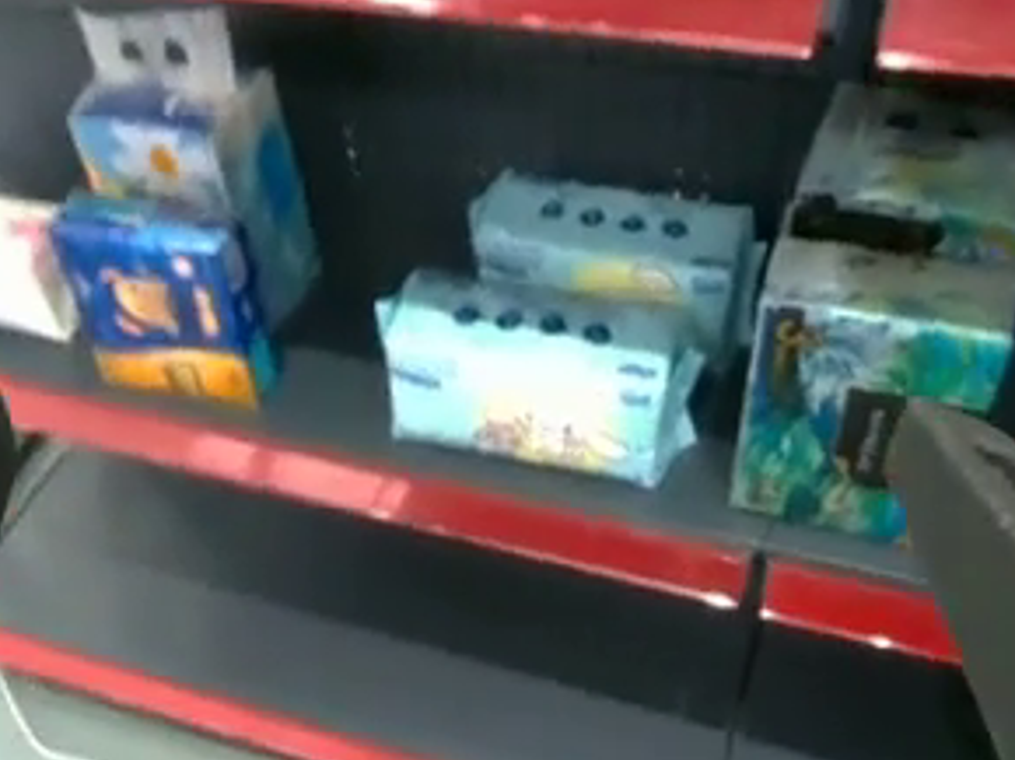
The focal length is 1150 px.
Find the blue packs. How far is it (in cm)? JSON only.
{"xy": [554, 362], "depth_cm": 75.6}
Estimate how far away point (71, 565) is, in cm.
128.6
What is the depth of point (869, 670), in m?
1.08
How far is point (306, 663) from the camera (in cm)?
116.6
